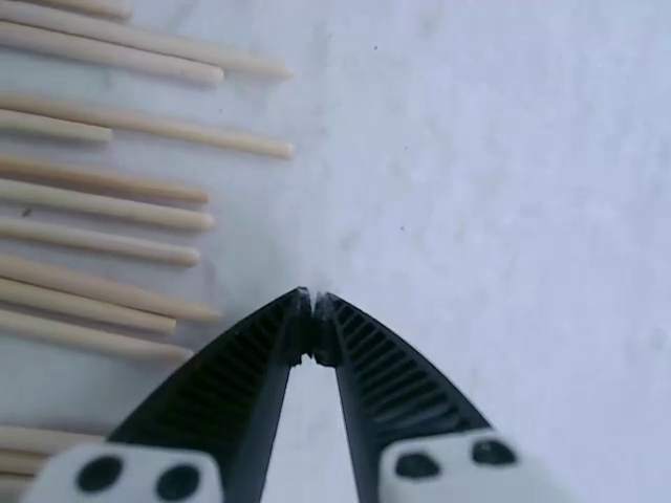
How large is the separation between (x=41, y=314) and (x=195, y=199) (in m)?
0.05

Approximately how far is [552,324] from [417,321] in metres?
0.05

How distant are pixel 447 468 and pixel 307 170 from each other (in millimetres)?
93

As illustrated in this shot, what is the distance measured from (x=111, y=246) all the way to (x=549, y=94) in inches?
5.88

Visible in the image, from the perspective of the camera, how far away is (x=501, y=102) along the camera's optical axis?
0.16 m

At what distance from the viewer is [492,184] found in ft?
0.52

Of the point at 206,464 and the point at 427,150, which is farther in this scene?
the point at 427,150

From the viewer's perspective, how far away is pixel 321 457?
0.456 ft

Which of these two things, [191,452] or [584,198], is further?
[584,198]

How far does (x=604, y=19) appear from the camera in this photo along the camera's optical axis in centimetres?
17.4

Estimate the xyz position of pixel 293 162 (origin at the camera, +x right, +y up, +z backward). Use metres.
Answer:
(-0.011, 0.024, -0.142)

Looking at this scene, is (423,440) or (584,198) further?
(584,198)

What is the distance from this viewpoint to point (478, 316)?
154 millimetres

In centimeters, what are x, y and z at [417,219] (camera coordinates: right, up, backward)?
(2.8, 0.8, -15.1)

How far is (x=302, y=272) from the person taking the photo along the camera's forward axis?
141mm

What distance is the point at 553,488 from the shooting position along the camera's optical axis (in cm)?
7.1

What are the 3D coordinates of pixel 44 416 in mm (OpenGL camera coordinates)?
(-73, -44, -122)

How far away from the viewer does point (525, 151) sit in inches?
6.38

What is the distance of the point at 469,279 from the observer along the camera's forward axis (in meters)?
0.15

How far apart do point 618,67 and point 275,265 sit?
0.14 meters

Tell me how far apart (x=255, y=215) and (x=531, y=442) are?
0.11 m
